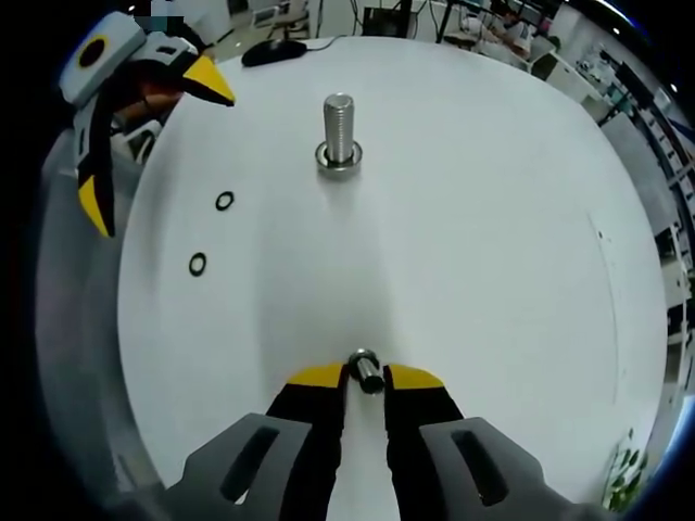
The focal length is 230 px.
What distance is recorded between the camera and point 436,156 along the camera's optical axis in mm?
187

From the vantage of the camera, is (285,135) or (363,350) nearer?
(363,350)

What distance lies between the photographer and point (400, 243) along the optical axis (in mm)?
161

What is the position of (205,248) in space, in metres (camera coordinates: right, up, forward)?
(-0.119, 0.014, 0.154)

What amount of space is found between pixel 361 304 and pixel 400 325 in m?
0.03

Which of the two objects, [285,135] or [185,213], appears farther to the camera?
[285,135]

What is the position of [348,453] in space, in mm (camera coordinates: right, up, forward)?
(-6, -127, 118)

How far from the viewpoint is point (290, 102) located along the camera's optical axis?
0.673 feet

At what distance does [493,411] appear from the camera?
0.13 meters

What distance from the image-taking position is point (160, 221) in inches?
6.26

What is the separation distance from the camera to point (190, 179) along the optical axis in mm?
173

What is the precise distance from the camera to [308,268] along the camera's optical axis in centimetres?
15.3

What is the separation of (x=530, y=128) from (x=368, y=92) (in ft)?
0.82

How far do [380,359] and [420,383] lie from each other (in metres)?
0.06

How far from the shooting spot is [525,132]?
219 mm

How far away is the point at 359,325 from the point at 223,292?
100mm

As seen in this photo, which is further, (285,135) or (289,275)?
(285,135)
